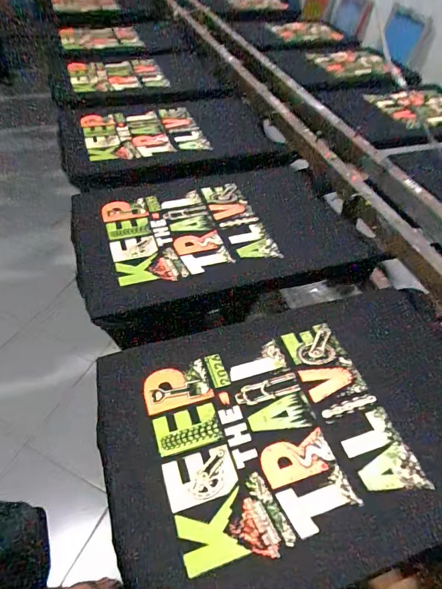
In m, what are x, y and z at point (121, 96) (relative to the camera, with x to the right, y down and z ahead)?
(-0.290, -0.578, 1.107)

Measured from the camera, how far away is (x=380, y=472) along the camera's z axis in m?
0.53

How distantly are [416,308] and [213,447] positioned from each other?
495 millimetres

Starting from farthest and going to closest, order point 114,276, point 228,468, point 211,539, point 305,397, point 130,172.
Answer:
point 130,172
point 114,276
point 305,397
point 228,468
point 211,539

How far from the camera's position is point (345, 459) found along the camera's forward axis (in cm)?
54.2

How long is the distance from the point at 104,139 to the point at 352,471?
94.3 cm

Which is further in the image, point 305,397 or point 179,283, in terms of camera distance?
point 179,283

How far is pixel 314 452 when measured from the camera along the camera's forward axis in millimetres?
547

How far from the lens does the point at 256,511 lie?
1.615ft

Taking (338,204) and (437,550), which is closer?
(437,550)

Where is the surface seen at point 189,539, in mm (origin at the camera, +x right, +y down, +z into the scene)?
(-39, 303, 469)

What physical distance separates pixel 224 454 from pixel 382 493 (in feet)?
0.72

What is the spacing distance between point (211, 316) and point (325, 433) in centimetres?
32.6

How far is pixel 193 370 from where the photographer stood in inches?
24.34

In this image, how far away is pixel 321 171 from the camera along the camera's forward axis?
994 mm

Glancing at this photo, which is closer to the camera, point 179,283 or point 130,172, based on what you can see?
point 179,283

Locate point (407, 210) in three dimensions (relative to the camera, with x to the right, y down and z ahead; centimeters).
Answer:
(42.6, -19.2, 86.6)

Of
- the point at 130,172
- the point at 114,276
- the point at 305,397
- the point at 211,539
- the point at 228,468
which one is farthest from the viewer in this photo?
the point at 130,172

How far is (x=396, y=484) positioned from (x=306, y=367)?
20.6 centimetres

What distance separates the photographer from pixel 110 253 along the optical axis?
0.79m

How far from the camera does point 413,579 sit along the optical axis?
0.46 m

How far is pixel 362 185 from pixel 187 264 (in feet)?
1.80

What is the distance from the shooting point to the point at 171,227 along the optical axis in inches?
33.09
